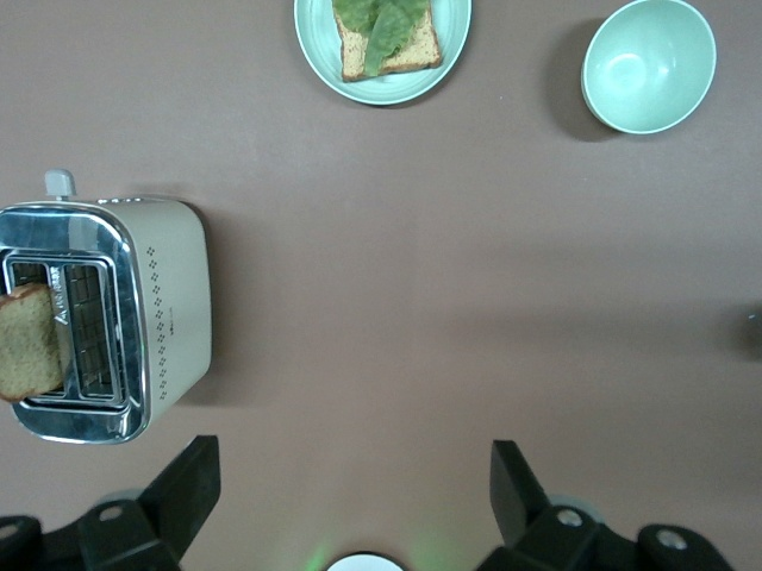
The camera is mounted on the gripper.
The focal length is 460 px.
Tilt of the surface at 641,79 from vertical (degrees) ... 78 degrees
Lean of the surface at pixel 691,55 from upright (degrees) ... 39 degrees
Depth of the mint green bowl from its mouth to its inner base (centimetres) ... 4.2 cm
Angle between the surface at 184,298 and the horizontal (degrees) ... 89 degrees
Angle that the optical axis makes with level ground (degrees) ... 77 degrees
